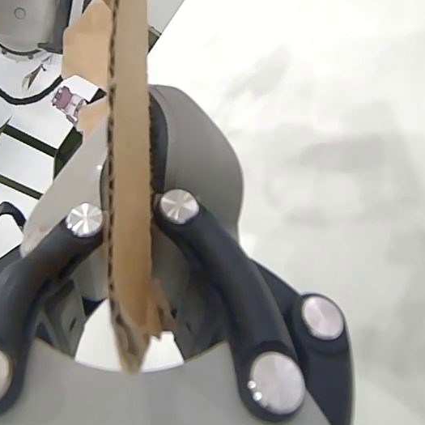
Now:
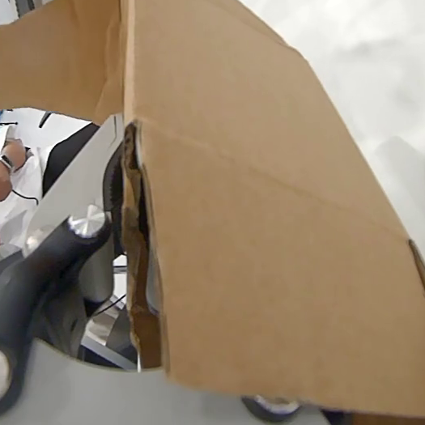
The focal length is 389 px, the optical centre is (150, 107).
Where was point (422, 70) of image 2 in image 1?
[251, 182]
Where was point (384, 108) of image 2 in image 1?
hidden
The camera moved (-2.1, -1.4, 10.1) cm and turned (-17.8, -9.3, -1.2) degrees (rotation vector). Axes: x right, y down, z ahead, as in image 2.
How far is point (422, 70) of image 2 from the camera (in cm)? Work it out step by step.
In image 1: (251, 182)
Lens distortion: too large to triangulate
Depth by eye ≈ 23.3 cm
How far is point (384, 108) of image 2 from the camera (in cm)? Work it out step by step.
In image 1: hidden, so can't triangulate
Depth by eye ≈ 24.8 cm
